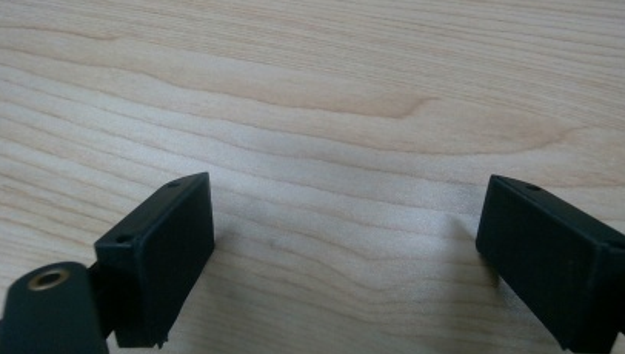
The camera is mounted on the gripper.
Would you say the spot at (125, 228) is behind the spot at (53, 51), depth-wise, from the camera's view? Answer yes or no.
No
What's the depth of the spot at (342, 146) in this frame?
That's 4.6 in.
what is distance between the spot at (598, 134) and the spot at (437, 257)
Just about 3.0 in.
